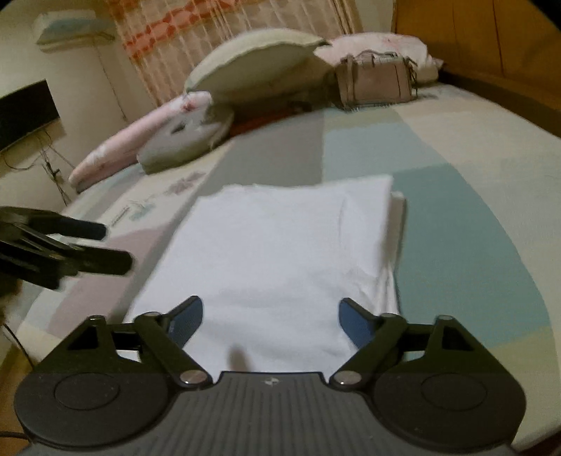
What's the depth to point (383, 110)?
52.1 centimetres
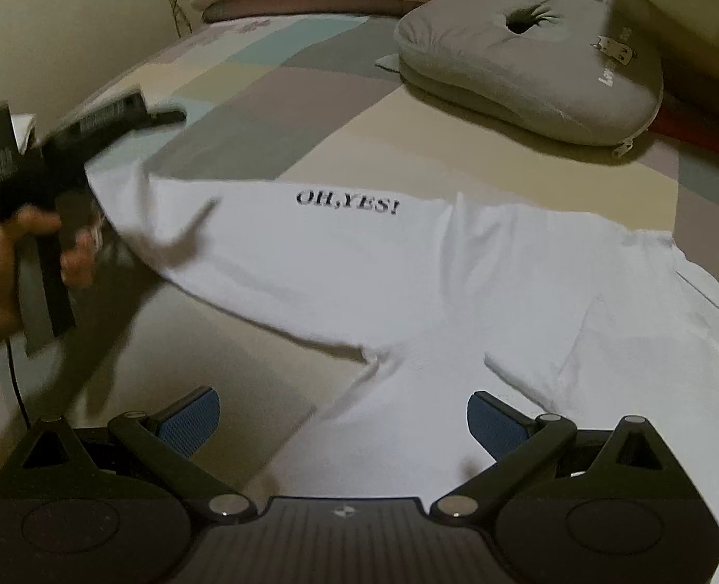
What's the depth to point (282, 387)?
23.7 centimetres
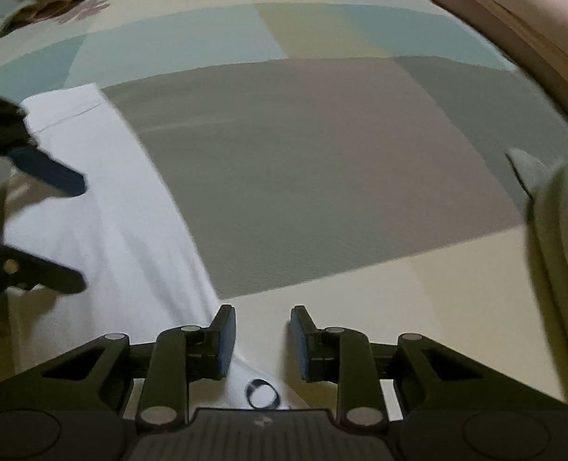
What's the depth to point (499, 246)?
19.8 centimetres
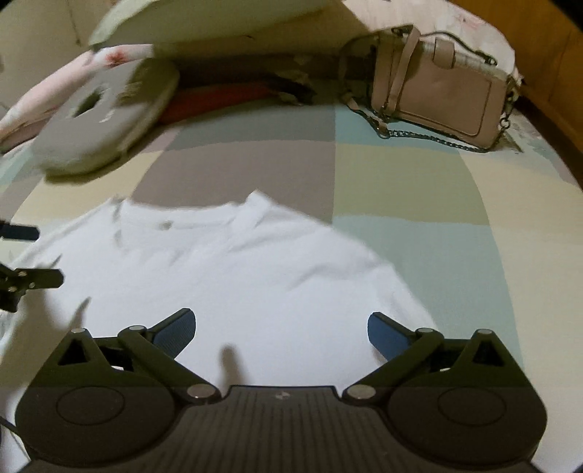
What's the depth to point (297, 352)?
17.1 centimetres
